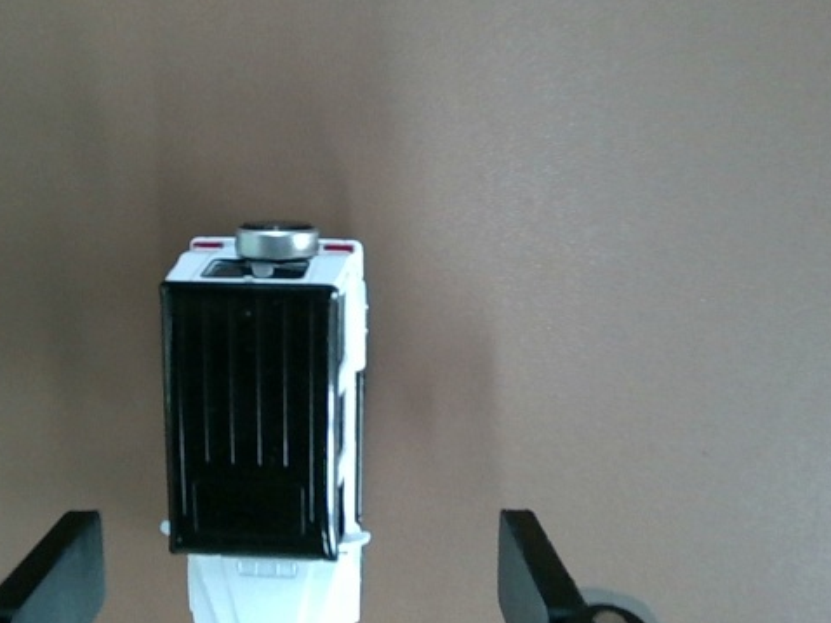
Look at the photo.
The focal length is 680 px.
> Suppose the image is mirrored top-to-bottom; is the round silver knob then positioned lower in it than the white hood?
yes
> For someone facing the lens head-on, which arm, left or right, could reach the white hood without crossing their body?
right
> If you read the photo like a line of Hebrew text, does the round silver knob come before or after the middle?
after
